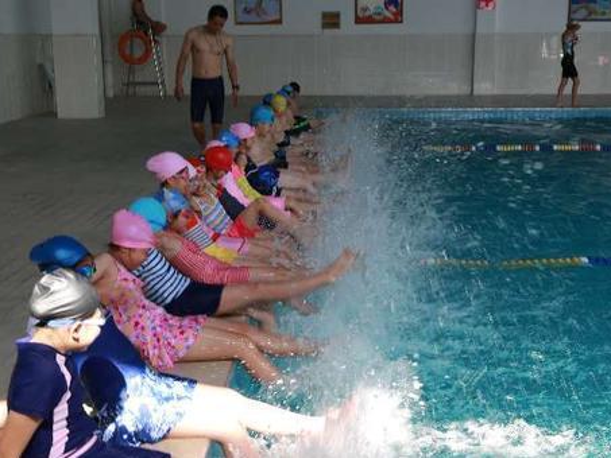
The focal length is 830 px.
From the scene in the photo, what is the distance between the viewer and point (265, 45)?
17.4 m

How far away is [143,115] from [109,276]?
10.8 metres

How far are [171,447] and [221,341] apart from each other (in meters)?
0.70

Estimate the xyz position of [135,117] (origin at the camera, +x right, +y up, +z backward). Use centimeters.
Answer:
(-270, 177, -1316)

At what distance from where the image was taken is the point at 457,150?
35.5 ft

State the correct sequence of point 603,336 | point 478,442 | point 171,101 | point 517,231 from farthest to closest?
1. point 171,101
2. point 517,231
3. point 603,336
4. point 478,442

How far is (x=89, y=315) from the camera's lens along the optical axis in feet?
6.82

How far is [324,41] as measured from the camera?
56.7 feet

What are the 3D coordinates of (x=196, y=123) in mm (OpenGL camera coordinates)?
(-1217, 1180, -9214)

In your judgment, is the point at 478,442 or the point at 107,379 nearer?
the point at 107,379

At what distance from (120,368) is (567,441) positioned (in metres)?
1.79

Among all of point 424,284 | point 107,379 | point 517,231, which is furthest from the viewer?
point 517,231

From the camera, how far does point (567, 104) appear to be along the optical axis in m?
14.9

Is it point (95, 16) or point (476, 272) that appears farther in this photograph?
point (95, 16)

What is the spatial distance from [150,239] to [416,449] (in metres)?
1.33

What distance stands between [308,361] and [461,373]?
2.40 feet

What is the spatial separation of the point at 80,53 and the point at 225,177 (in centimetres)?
826

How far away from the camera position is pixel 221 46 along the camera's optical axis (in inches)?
373

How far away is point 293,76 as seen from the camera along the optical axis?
57.5ft

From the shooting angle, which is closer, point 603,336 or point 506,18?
point 603,336

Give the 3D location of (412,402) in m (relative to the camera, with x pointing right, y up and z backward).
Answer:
(0.47, -0.76, -3.62)

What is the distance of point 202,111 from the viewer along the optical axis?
9253 millimetres

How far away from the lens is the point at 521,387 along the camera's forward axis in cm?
374
